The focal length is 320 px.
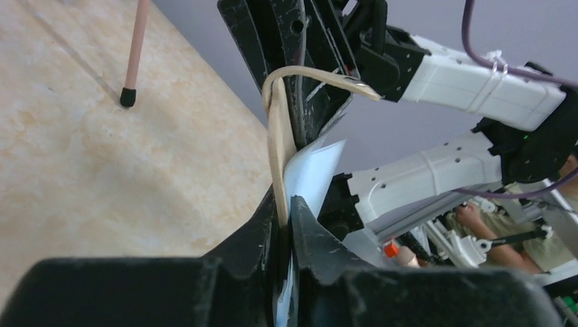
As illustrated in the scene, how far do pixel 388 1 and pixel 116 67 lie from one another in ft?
1.665

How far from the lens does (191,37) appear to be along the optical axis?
29.40 inches

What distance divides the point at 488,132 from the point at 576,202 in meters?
0.588

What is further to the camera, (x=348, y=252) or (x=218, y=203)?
(x=218, y=203)

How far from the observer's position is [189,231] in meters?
0.416

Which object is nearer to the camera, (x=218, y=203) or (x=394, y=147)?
(x=218, y=203)

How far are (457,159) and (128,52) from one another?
1.738ft

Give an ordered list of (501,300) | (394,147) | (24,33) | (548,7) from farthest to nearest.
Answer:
(394,147), (548,7), (24,33), (501,300)

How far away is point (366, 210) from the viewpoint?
46.1cm

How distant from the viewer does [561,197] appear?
2.661ft

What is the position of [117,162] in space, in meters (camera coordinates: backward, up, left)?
(-0.393, 0.001, 0.211)

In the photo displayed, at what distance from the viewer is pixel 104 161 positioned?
0.379 m

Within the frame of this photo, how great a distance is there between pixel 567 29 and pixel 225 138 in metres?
0.643

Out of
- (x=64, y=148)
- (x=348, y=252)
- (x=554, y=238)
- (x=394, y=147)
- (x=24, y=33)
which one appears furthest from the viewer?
(x=554, y=238)

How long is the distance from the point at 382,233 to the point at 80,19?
771 millimetres

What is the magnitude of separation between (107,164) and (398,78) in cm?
33.9

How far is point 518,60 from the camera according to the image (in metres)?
0.614

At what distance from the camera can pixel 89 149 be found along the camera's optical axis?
373 mm

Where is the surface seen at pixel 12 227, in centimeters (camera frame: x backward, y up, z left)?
(-27.4, -5.5, 24.0)

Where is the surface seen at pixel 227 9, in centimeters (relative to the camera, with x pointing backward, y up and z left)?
(-21.3, 10.2, 4.1)

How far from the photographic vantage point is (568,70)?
0.600 metres

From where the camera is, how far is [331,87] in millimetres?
220

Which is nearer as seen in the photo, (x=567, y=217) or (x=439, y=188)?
(x=439, y=188)
